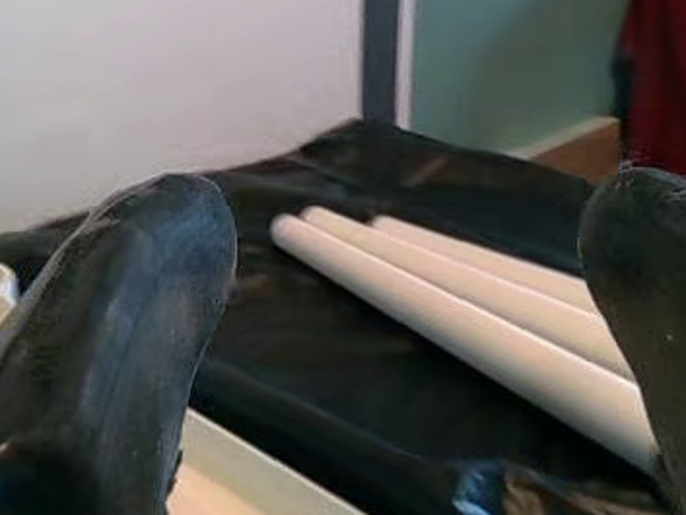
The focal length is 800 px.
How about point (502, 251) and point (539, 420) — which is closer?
point (539, 420)

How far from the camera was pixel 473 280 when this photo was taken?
1.600 feet

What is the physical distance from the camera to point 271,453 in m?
0.368

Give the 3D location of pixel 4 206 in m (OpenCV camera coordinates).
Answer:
(-0.245, -0.037, 0.572)

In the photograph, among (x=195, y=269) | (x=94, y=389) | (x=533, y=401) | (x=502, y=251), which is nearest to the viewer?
(x=94, y=389)

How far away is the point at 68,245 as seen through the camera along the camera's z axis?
7.5cm

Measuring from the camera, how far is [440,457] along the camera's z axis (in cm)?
37.7

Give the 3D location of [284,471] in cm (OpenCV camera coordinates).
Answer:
(-2.4, 8.7, 33.6)

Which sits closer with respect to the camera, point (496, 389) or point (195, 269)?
point (195, 269)

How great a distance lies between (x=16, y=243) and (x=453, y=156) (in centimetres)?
40.3

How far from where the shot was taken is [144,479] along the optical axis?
71 millimetres

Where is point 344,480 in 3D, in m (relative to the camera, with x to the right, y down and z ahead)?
(0.001, 0.094, 0.348)

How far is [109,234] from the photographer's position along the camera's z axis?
0.075 m

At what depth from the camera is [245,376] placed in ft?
1.398

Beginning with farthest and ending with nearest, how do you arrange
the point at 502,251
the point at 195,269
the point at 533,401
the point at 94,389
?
1. the point at 502,251
2. the point at 533,401
3. the point at 195,269
4. the point at 94,389

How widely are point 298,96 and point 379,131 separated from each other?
9.3cm

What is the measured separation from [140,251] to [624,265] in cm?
5.4

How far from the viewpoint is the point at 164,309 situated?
2.97 inches

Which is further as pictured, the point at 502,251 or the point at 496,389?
the point at 502,251

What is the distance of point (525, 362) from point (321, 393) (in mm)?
106

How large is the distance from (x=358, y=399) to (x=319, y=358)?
43 millimetres

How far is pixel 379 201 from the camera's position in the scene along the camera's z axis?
2.265 ft

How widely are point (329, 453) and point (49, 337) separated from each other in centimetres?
31.1
